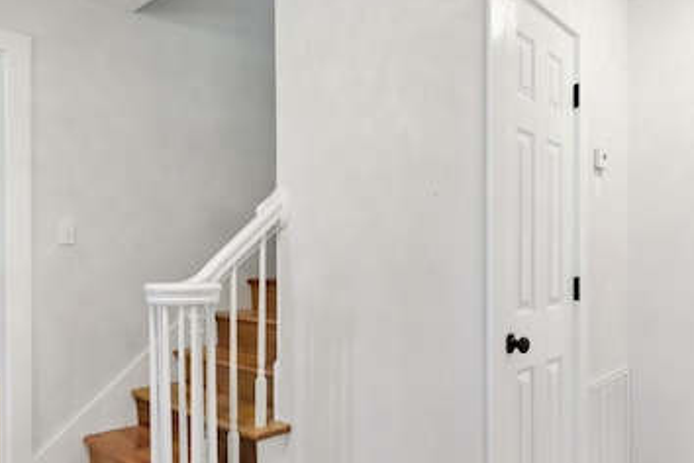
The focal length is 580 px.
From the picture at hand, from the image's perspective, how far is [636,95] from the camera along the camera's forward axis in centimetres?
270

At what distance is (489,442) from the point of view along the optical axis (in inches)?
60.5

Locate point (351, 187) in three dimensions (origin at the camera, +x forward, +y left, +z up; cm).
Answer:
(189, -1, 14)

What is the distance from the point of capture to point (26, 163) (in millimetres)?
2243

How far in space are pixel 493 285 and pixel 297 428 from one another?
891 millimetres

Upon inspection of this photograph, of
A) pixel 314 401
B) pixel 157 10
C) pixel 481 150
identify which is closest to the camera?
pixel 481 150

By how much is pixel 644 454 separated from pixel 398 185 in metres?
1.79

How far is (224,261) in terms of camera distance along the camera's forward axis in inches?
71.4

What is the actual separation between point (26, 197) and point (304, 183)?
3.77ft

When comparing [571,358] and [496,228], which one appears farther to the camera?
[571,358]

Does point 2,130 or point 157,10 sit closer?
point 2,130

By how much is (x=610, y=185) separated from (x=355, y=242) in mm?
1269

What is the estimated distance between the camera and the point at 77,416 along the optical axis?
7.69 ft

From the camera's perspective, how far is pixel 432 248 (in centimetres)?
167

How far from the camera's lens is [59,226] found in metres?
2.35

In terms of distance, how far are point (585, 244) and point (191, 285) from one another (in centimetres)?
142

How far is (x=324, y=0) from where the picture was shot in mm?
2023

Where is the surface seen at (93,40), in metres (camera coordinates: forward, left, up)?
(2.53, 1.12, 0.83)

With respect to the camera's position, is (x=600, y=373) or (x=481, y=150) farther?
(x=600, y=373)

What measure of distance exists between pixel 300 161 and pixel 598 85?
125 centimetres

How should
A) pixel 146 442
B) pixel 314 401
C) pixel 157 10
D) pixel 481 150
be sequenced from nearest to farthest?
pixel 481 150 → pixel 314 401 → pixel 146 442 → pixel 157 10

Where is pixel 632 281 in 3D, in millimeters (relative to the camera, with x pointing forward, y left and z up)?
(2660, -1249, -233)

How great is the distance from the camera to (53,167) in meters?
2.34
